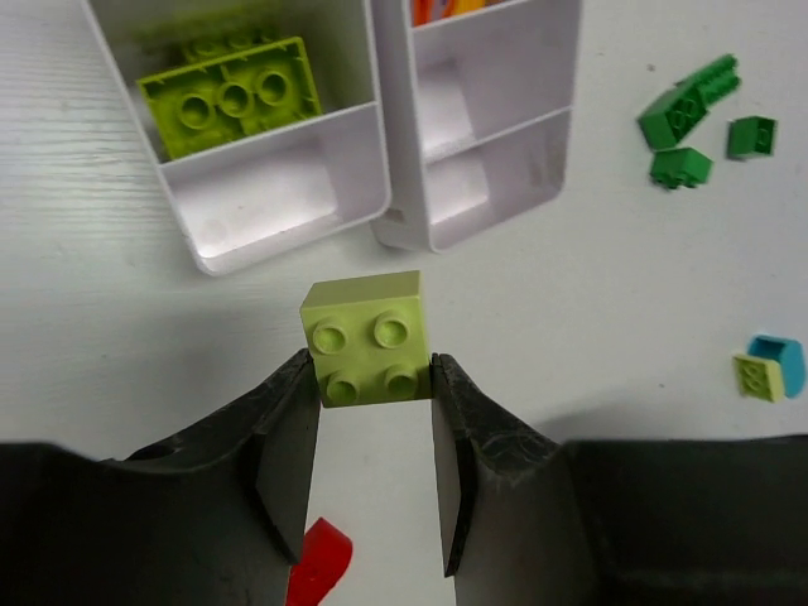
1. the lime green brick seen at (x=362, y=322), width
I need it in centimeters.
3.1 cm
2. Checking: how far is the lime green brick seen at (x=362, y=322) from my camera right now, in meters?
0.128 m
